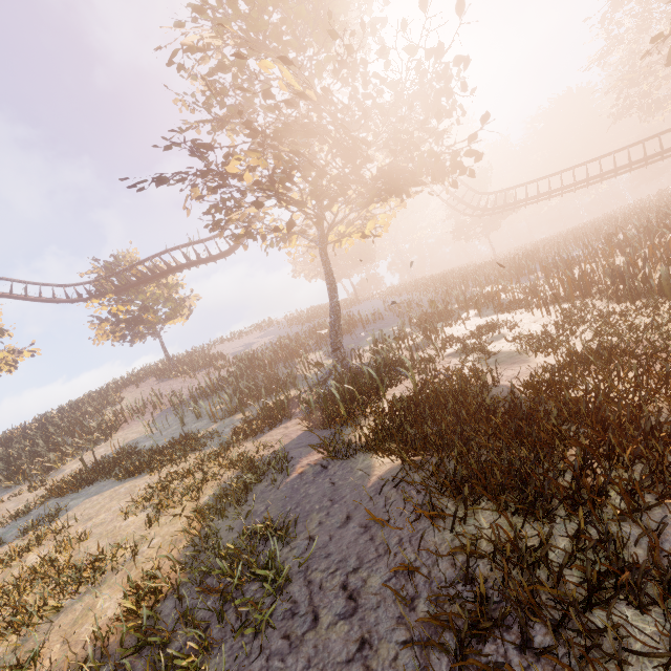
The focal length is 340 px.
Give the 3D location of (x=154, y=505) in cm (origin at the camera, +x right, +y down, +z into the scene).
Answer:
(-445, 419, 825)

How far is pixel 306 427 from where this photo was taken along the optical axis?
9617 millimetres

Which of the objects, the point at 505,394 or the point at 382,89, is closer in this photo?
the point at 505,394

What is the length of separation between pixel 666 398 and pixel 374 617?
16.0ft

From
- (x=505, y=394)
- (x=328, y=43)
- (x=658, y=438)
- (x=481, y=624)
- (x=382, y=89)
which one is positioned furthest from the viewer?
(x=328, y=43)

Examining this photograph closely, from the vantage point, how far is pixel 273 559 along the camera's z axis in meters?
4.59

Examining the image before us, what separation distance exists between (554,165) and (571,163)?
712 cm

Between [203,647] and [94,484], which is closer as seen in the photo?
[203,647]

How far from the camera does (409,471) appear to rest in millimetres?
5703

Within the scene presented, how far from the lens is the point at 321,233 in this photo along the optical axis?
13.7 m

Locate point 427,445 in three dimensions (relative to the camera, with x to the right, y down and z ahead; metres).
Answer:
(1.56, 1.87, 5.72)

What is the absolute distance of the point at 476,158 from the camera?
11.4 metres

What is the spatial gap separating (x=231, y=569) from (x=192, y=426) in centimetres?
1168

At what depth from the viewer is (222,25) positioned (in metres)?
7.26

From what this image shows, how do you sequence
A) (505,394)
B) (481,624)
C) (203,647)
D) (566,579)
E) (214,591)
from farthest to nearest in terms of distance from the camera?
(505,394), (214,591), (203,647), (566,579), (481,624)

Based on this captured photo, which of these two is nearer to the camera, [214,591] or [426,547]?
[426,547]

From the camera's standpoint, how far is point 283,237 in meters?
16.5

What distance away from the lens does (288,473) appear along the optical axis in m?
7.27

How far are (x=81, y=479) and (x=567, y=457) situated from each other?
15.6m

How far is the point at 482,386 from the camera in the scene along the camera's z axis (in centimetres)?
752

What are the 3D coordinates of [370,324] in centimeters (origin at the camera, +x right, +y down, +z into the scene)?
(248, -78, 2369)

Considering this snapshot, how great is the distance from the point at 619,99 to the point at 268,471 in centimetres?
5205

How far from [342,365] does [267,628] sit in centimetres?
1010
